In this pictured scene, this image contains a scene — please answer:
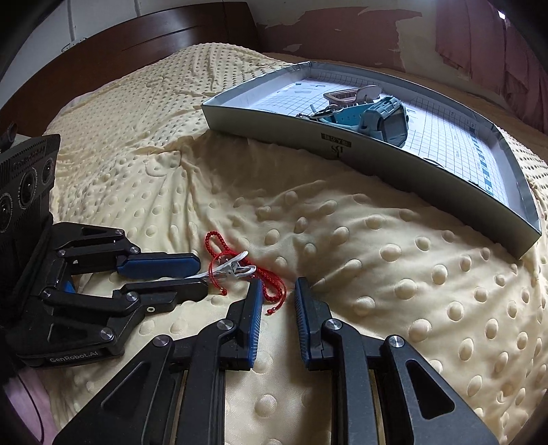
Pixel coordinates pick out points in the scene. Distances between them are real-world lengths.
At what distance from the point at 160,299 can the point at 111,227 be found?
0.087m

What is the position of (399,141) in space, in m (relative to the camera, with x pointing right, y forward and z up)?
(0.093, 0.127, 0.067)

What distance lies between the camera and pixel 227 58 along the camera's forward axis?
0.436 meters

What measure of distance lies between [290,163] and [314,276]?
92 mm

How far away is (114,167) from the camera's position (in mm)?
211

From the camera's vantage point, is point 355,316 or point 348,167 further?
point 348,167

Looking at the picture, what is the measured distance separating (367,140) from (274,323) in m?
0.122

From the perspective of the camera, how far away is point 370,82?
25.7cm

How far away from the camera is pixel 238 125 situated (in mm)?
189

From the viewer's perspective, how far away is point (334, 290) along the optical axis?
100 mm

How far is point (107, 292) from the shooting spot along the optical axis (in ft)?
0.339

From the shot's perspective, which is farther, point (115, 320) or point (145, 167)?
point (145, 167)

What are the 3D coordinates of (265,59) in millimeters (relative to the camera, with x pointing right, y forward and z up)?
(-28, 457, 495)

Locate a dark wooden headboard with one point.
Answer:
(154,30)

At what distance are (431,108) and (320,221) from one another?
296mm

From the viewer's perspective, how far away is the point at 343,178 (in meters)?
0.135

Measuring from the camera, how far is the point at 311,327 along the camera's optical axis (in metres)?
0.076

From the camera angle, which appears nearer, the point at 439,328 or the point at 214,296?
the point at 439,328
